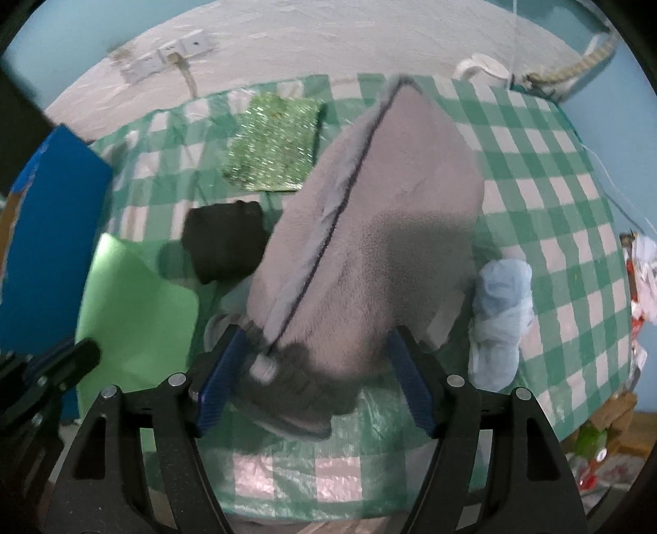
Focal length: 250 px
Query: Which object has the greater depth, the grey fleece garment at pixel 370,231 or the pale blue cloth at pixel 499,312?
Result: The pale blue cloth.
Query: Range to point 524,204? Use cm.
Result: 18.5 cm.
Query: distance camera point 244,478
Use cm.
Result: 13.1 cm.
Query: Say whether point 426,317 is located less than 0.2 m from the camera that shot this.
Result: Yep.
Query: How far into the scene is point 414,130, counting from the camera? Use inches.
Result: 4.4 in.
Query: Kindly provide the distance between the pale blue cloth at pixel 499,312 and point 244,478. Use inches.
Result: 8.3 in.
